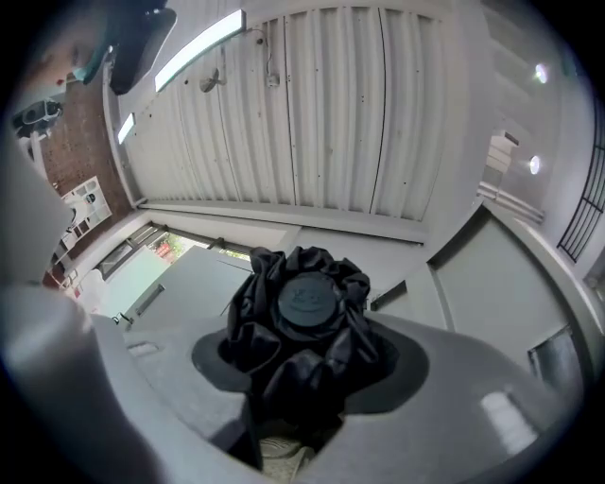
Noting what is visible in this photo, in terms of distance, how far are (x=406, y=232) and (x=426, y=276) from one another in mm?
1178

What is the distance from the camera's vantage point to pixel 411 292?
0.175 metres

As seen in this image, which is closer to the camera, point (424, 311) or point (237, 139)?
point (424, 311)

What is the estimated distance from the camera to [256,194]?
1.536m

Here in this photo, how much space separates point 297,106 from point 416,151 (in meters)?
1.019

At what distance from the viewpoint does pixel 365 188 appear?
1175 mm

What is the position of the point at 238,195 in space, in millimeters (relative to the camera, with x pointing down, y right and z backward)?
(-539, -803, -1603)

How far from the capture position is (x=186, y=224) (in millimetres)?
1814

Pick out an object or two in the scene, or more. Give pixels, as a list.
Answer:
- umbrella (303, 318)

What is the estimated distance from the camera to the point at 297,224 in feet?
4.468

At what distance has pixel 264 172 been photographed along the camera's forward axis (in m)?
1.352

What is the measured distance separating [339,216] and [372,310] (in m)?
1.091

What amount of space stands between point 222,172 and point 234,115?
2.177ft

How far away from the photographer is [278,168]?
1.291 m

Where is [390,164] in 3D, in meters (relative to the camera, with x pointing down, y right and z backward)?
(-0.612, 0.705, -0.990)

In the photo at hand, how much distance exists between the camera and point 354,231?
122.6 centimetres

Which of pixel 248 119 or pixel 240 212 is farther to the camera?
pixel 240 212

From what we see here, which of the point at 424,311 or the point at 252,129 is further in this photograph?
the point at 252,129
